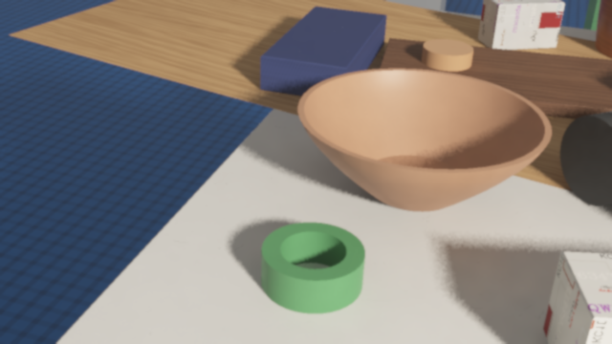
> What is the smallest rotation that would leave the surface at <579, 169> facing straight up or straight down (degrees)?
90
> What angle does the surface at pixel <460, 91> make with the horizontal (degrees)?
56
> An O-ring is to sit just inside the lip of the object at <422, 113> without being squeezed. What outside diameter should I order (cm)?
14
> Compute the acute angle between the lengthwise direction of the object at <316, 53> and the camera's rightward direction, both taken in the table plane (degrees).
73
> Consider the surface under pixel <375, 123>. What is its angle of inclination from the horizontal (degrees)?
45
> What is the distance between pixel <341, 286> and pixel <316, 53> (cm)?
27
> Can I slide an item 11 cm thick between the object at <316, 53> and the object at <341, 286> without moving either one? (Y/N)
Y.
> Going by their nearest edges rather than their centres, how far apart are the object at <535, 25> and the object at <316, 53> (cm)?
9
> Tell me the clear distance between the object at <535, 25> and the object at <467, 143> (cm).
21
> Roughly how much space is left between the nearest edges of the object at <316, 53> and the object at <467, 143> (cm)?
7
